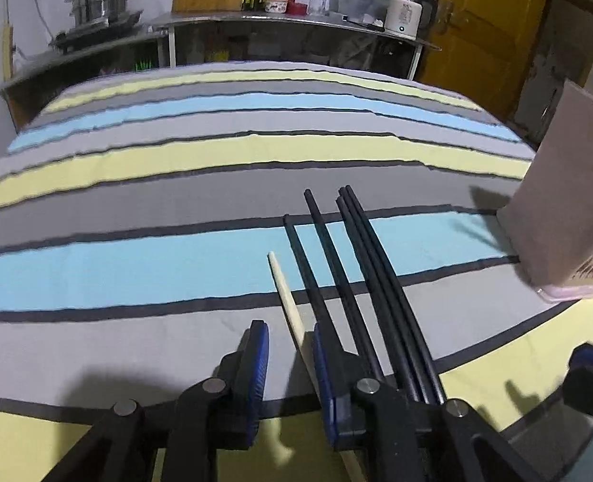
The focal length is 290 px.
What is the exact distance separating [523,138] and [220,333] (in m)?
3.898

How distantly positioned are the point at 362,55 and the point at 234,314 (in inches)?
60.25

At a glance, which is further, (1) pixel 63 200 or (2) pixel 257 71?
(2) pixel 257 71

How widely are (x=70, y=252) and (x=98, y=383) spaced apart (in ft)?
0.278

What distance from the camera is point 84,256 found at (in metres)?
0.138

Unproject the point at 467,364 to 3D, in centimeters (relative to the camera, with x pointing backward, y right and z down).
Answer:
(-12.4, 9.0, 6.3)

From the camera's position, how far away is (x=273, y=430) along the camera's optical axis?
0.099m

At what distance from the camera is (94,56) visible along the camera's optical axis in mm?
766

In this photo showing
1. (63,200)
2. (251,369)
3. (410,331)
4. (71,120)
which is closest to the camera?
(251,369)

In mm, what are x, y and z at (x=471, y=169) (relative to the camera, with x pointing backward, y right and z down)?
(-260, 182, -76)

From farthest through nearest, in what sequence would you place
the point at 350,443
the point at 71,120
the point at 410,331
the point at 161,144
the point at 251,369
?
the point at 71,120 → the point at 161,144 → the point at 410,331 → the point at 251,369 → the point at 350,443

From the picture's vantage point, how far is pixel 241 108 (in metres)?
0.270

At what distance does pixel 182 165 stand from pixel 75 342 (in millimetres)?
141

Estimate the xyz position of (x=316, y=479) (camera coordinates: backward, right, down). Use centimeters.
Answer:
(-8.7, 0.8, 9.3)

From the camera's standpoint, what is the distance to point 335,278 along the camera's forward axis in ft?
0.495

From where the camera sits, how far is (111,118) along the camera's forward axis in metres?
0.247

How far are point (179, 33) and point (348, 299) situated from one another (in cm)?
114.6

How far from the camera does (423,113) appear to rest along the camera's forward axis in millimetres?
342

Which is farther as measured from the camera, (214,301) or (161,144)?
(161,144)

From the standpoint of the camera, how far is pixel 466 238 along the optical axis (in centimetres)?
18.5

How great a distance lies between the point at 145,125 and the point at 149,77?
181 millimetres

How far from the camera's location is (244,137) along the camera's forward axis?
0.760 ft

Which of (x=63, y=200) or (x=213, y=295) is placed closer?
(x=213, y=295)
